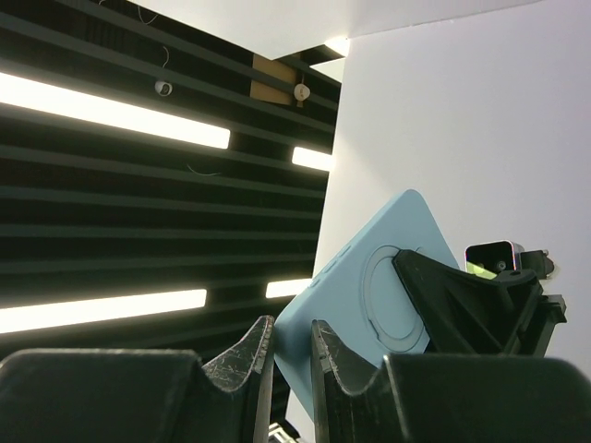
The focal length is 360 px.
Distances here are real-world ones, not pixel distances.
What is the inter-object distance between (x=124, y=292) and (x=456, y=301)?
243.6 centimetres

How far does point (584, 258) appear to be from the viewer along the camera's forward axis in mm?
519

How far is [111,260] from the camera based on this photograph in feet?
7.291

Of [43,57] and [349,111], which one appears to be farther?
[43,57]

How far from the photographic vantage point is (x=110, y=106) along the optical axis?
2.055 metres

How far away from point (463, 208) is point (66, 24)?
7.254 ft

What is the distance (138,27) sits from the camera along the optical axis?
204.8 cm

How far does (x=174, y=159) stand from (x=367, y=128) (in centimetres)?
187.2

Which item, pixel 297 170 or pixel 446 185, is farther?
pixel 297 170

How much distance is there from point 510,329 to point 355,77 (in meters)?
0.687

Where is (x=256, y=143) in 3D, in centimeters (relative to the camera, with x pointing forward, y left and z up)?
(267.7, 27.5, 56.5)

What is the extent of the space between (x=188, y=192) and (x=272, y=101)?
2.948 feet

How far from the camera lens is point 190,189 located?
2.475 meters

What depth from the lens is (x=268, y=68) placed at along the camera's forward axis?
101.08 inches

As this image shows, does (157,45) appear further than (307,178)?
No

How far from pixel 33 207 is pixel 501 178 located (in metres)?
2.253

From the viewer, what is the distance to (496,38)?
0.605 meters

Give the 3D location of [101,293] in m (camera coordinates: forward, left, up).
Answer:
(2.229, 1.189, -0.450)

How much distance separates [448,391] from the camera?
0.033 m

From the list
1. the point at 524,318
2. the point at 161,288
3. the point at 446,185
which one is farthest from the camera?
the point at 161,288

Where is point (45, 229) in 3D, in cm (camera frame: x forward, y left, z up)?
(201.0, 138.5, -5.1)

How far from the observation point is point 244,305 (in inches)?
111.57

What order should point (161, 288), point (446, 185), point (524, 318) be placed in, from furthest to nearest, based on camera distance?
1. point (161, 288)
2. point (446, 185)
3. point (524, 318)
